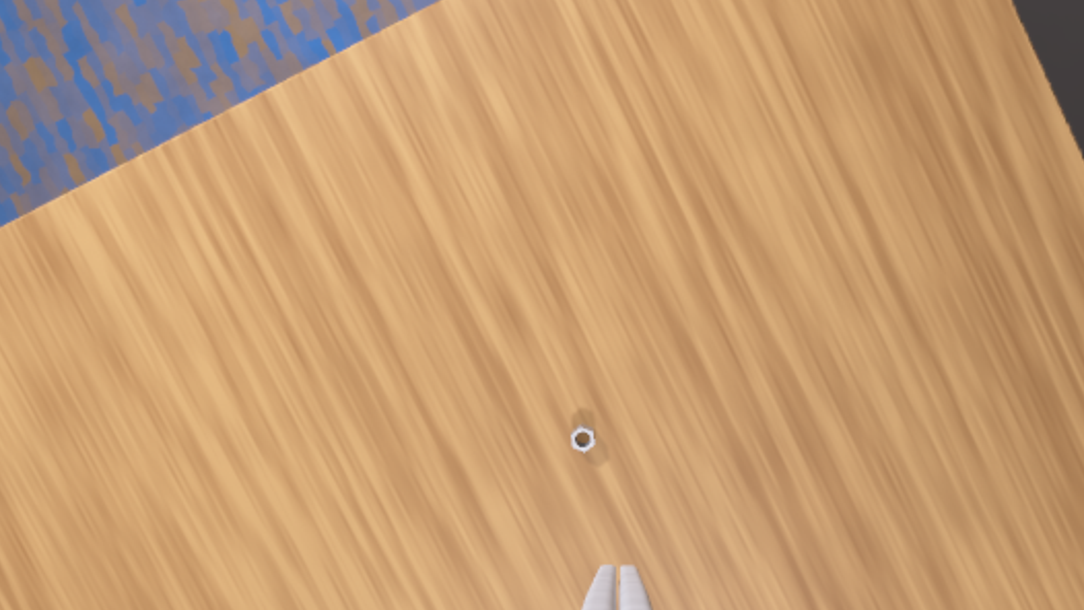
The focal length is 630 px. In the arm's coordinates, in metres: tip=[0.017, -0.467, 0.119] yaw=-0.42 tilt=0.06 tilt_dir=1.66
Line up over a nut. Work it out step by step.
Nut: at (584, 429)
Going straight down, the gripper lands at: (632, 375)
Gap right in the image ≈ -0.019 m
Gap up in the image ≈ -0.023 m
Image right, in the arm's axes = (cos(yaw), sin(yaw)) = (cos(-0.42), sin(-0.42)) = (0.913, -0.408)
Image up, in the arm's axes = (-sin(yaw), cos(yaw)) = (0.408, 0.913)
Move = gap right · image right + gap up · image up = -0.019 · (0.913, -0.408) + (-0.023) · (0.408, 0.913) = (-0.027, -0.013) m
Goal = tip + move = (0.017, -0.467) + (-0.027, -0.013) = (-0.010, -0.480) m
Length of the move = √((-0.027)² + (-0.013)²) = 0.030 m
Lined up to begin with (within 0.02 m)? 0.030 ≥ 0.02, so no
